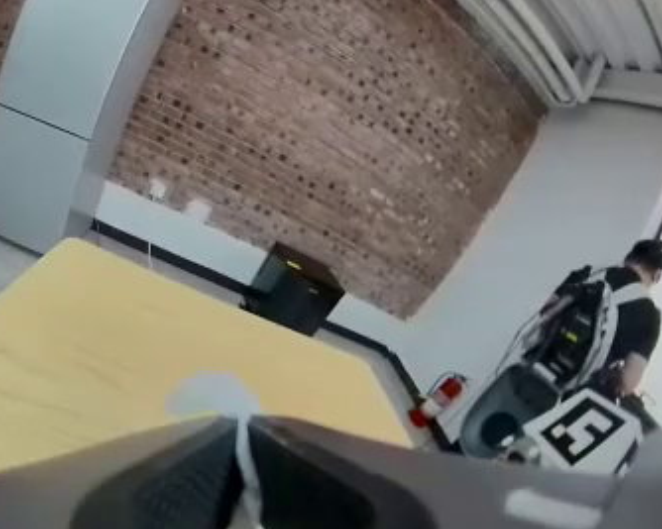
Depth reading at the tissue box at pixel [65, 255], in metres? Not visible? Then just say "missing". missing
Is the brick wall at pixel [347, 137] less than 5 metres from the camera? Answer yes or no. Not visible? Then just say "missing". Yes
